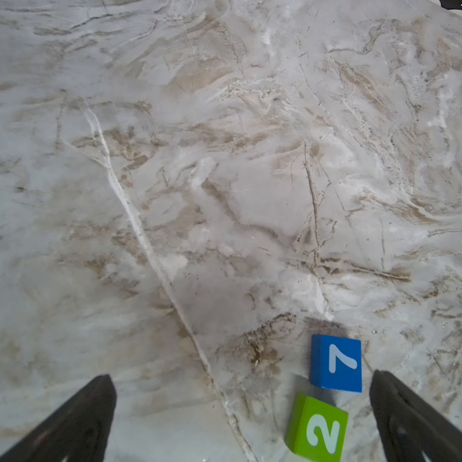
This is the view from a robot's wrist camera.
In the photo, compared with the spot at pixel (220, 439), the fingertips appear higher.
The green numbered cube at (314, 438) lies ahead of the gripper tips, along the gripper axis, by 2.8 cm.
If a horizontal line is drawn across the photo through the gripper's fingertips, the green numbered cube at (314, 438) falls below it.
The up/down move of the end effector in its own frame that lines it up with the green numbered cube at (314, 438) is 7.8 cm down.
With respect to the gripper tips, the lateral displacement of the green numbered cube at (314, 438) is 4.2 cm to the right.
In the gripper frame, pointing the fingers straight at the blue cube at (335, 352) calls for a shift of 6.1 cm to the right and 4.9 cm down.
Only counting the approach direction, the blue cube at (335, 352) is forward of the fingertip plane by 6.1 cm.
